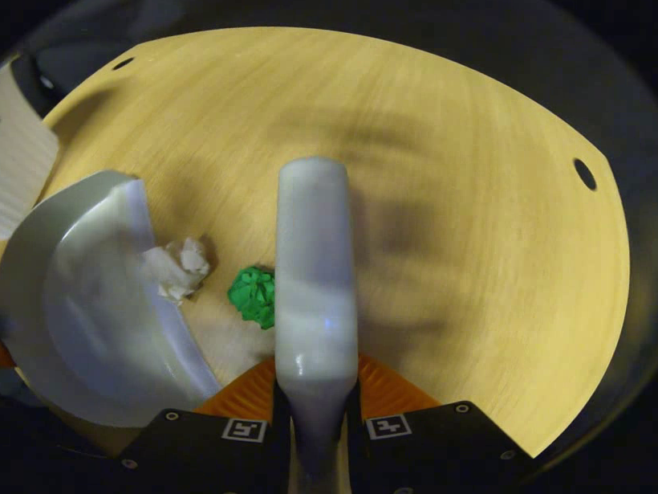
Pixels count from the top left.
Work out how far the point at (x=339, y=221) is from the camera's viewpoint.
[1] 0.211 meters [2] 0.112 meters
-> [2] 0.112 meters
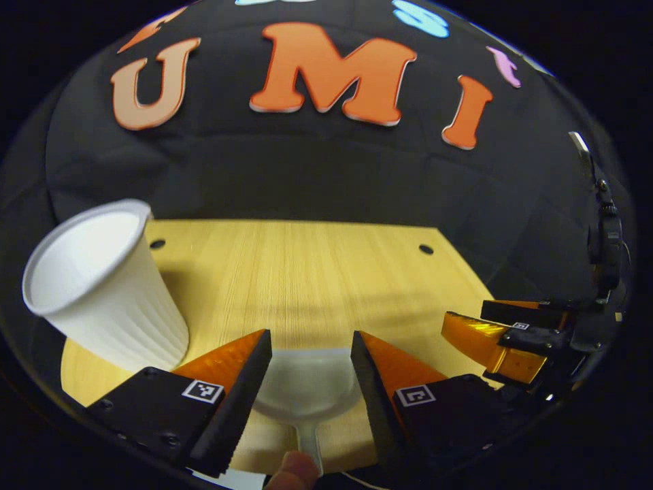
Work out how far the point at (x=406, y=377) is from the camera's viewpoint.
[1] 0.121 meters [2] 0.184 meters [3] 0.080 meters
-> [3] 0.080 meters
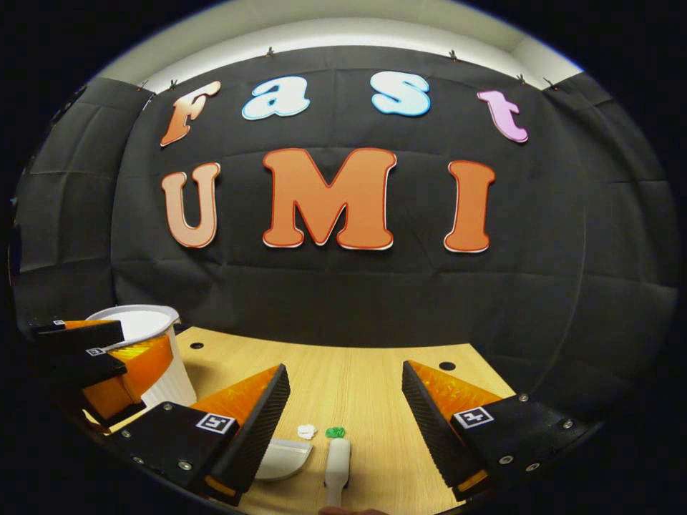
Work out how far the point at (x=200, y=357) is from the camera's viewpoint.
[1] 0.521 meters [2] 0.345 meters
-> [1] 0.521 meters
